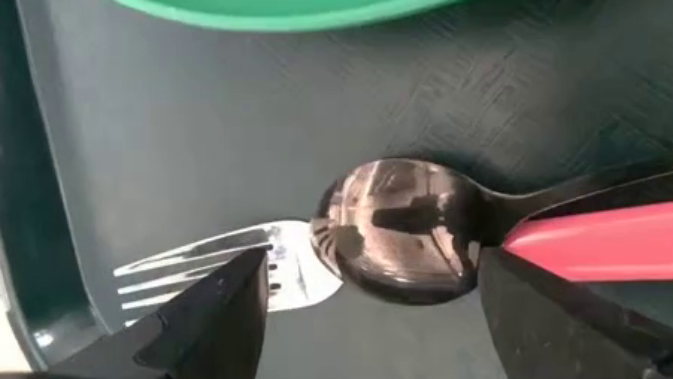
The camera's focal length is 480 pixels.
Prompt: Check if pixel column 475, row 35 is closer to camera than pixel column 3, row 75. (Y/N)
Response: Y

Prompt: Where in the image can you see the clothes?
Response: I don't see any clothes in this image.

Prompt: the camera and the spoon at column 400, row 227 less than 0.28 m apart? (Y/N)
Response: Y

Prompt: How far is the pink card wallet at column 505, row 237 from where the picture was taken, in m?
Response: I don't see a pink card wallet.

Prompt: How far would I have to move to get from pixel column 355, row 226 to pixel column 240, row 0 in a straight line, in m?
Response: 0.062 m

